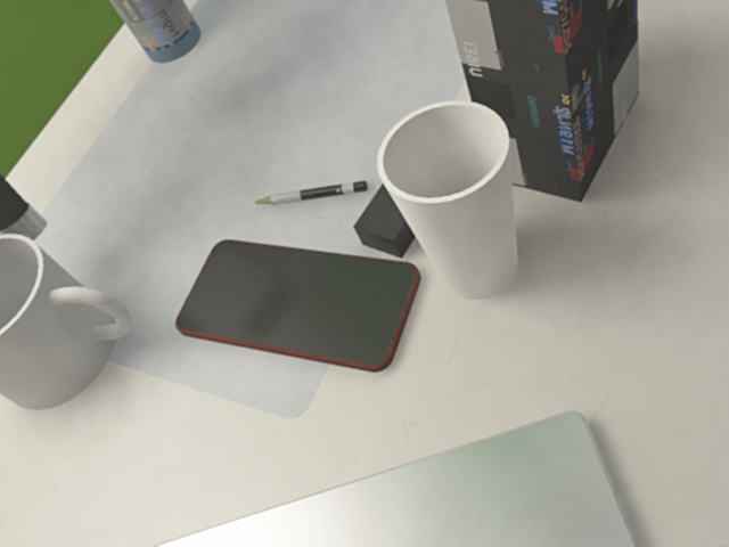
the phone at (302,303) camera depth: 0.493 metres.
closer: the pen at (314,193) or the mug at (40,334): The mug.
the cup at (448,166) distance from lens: 0.442 metres.
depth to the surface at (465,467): 0.397 metres.
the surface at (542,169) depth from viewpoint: 0.473 metres.
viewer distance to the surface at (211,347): 0.507 metres.
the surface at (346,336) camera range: 0.469 metres.
